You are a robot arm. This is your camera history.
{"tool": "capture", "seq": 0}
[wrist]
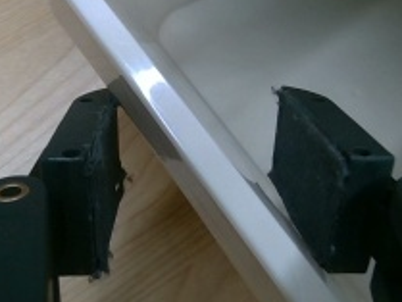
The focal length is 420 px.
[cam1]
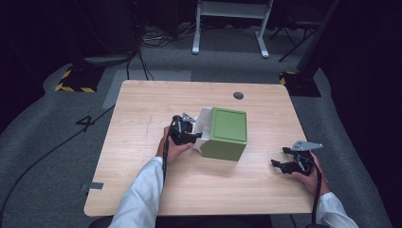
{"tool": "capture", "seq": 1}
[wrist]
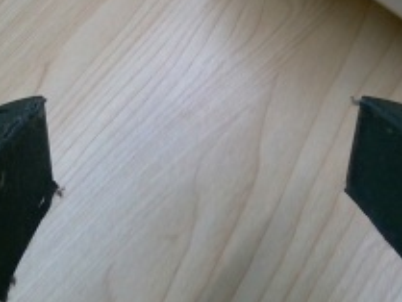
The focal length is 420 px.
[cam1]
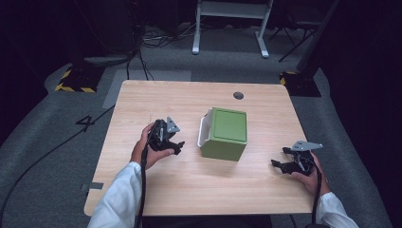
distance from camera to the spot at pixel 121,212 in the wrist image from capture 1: 7 in.
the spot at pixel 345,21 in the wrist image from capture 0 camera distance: 7 in.
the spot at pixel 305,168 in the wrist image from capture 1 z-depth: 7 in.
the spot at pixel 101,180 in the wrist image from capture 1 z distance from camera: 7 in.
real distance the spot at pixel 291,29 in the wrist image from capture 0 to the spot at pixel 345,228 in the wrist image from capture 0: 4 in.
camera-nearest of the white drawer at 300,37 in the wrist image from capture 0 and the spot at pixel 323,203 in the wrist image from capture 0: The spot at pixel 323,203 in the wrist image from capture 0.
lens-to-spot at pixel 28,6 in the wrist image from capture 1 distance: 9 in.
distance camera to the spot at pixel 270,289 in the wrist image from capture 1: 6 in.
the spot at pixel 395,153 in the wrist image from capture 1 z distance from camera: 4 in.
